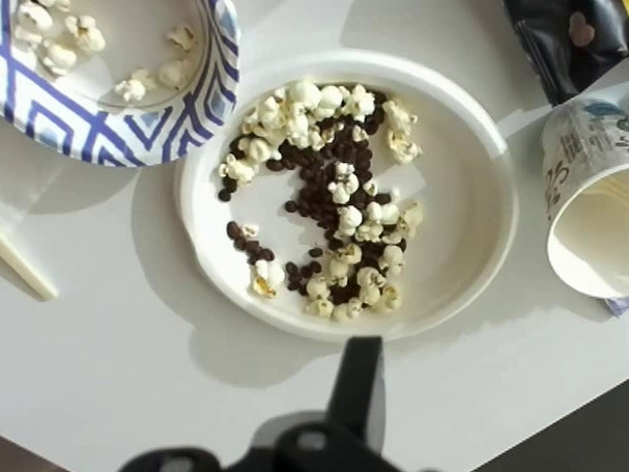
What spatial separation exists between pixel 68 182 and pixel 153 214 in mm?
55

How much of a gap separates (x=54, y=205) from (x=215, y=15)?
0.194 m

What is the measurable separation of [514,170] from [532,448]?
1.298 m

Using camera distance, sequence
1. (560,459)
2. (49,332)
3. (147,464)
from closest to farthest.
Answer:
(147,464), (49,332), (560,459)

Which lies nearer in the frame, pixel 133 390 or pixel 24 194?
pixel 24 194

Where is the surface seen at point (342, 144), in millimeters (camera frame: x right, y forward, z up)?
(19, 490, 58)

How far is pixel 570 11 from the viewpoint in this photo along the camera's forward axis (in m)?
0.416

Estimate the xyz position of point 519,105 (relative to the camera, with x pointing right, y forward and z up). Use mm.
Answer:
(130, 471, 83)

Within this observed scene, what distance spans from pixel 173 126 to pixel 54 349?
23.4 centimetres

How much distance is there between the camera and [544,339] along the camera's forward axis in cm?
57.8

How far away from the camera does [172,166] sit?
1.698 ft

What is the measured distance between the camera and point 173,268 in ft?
1.854

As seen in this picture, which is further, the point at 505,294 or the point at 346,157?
the point at 505,294

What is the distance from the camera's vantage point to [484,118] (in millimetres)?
459

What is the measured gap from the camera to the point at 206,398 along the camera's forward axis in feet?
2.095

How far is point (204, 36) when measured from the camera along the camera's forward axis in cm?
45.9

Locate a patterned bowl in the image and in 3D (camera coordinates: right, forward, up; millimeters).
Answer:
(91,134), at (-127, 480, 59)

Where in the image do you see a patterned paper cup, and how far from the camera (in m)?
(579, 154), 0.401 m

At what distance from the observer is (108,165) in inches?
19.09
